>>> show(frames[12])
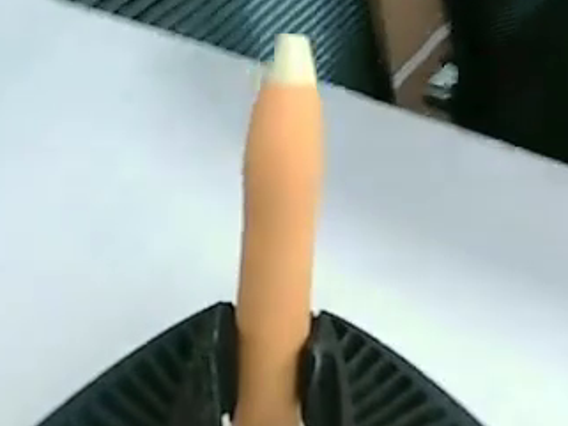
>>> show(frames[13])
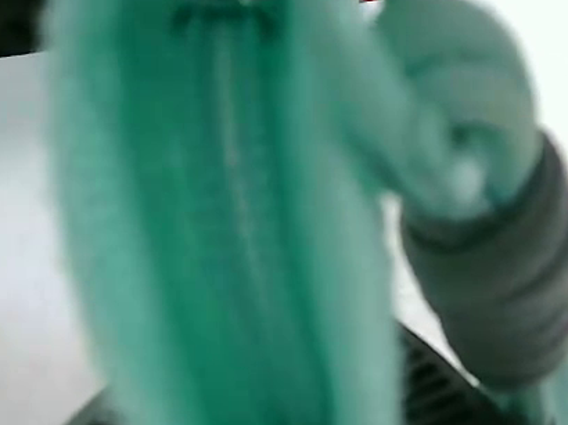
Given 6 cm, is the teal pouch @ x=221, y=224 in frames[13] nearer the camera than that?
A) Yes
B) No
B)
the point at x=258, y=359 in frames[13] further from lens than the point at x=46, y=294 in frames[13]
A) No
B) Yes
A)
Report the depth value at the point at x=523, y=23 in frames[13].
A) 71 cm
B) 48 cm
B)
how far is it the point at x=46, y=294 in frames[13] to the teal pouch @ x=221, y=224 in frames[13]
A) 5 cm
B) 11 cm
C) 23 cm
C)
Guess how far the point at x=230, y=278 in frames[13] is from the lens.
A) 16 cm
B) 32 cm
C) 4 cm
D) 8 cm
D)
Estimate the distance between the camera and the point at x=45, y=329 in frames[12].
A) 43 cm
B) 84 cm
A)
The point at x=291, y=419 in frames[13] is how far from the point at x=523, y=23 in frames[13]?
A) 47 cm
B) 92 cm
A)
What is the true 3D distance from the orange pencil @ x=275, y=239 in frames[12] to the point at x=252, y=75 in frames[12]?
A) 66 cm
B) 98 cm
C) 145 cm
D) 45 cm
D)
